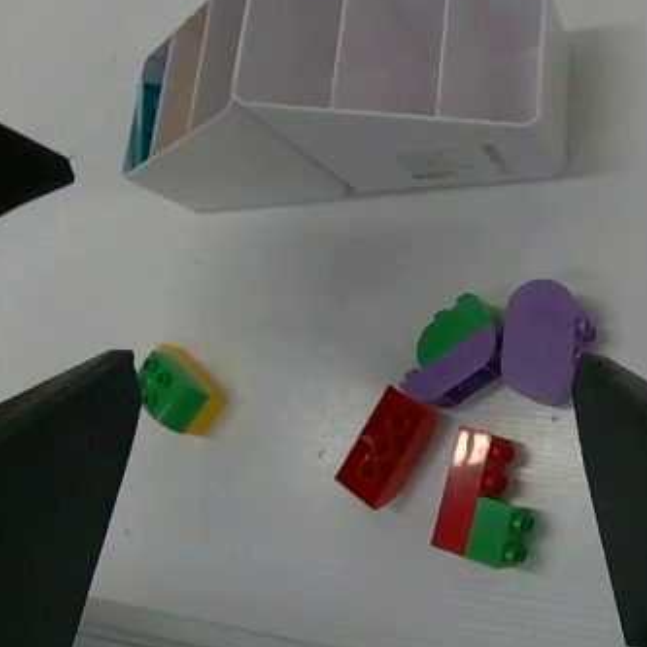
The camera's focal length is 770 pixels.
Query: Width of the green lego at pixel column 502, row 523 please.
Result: 2.7 centimeters
